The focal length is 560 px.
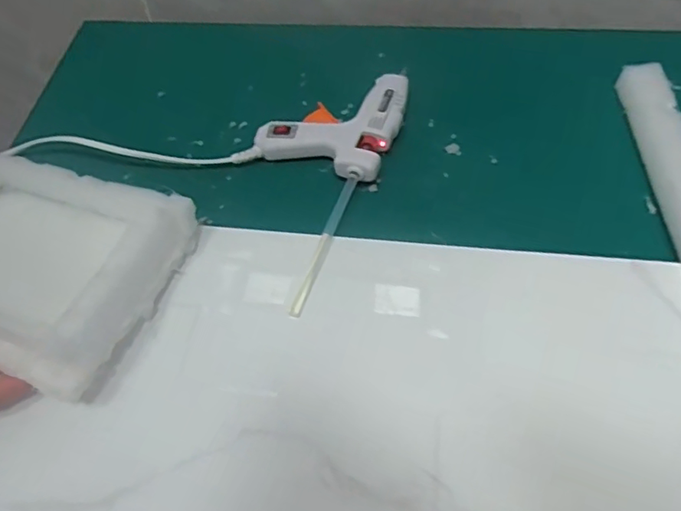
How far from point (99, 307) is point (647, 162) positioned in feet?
1.397

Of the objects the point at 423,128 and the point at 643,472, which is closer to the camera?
the point at 643,472

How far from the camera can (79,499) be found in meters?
0.334

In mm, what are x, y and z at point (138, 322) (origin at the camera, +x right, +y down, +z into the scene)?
(-141, 47, 385)

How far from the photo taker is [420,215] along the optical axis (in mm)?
460

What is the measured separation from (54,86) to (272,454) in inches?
16.76

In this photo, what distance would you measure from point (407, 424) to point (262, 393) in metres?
0.095

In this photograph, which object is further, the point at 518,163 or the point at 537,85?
the point at 537,85

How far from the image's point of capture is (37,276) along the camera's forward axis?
42.8cm

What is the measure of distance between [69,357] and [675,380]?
37.6cm

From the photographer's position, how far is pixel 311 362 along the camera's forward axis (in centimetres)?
37.7

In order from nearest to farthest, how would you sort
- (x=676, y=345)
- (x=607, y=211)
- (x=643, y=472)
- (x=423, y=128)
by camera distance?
(x=643, y=472), (x=676, y=345), (x=607, y=211), (x=423, y=128)

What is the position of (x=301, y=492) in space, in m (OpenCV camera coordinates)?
(-0.024, 0.141, 0.336)

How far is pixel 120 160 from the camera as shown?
1.566 feet

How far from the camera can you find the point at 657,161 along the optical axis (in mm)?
455

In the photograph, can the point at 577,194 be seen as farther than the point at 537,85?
No

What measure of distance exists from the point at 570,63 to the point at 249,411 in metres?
0.451

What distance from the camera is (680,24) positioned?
0.620 meters

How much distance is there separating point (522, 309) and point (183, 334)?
236mm

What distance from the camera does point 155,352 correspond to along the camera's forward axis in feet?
1.248

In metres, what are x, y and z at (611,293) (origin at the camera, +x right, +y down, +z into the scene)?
(0.184, 0.026, 0.397)

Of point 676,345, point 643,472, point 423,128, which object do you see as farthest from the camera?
point 423,128

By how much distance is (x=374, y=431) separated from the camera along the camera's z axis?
1.149 feet
